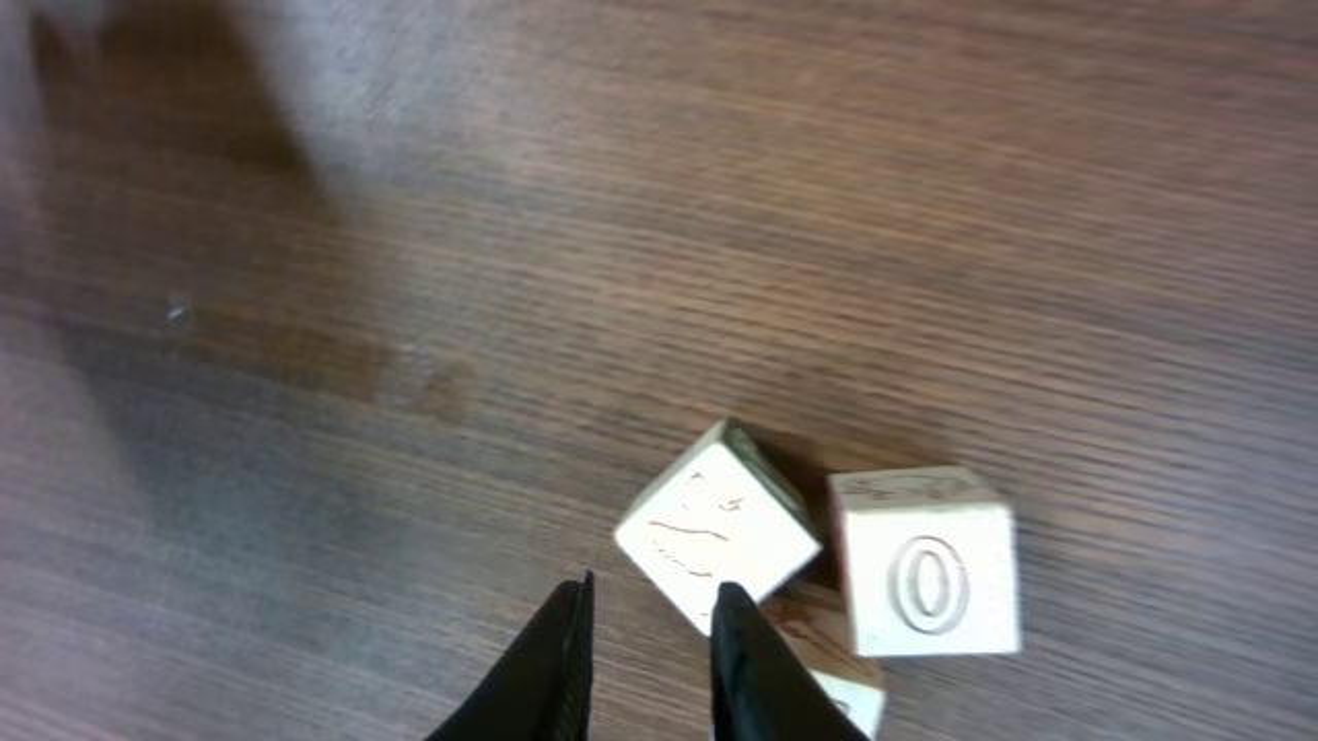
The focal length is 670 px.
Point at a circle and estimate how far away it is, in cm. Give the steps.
Pixel: (927, 569)
Edge pixels: (928, 536), (928, 632)
Apparent span = 632 - 536 = 96 px
True span ~ 1.9 cm
Depth = focal length * true span / apparent span = 670 * 1.9 / 96 = 13.3 cm
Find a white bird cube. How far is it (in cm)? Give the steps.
Pixel: (927, 523)
Edge pixels: (919, 470), (932, 653)
Apparent span = sqrt((932 - 919)**2 + (653 - 470)**2) = 183 px
True span ~ 3.6 cm
Depth = focal length * true span / apparent span = 670 * 3.6 / 183 = 13.2 cm
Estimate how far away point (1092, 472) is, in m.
0.146
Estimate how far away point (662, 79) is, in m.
0.154
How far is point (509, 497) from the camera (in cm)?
16.9
